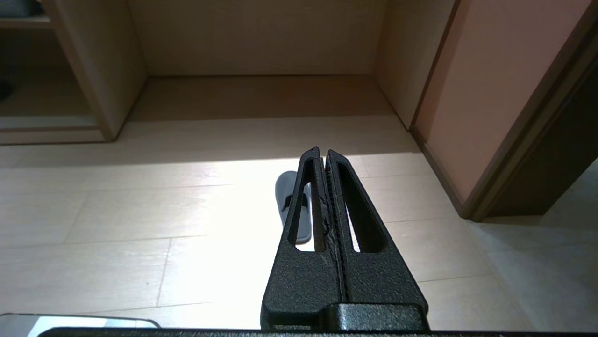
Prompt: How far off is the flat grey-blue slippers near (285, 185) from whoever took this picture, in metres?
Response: 0.965 m

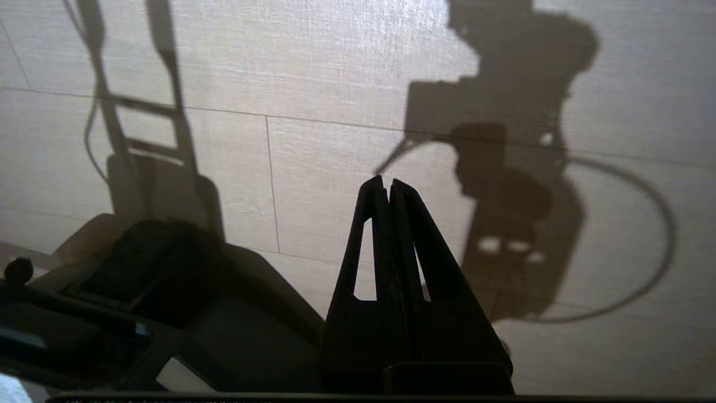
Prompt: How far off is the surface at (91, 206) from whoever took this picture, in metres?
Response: 0.533 m

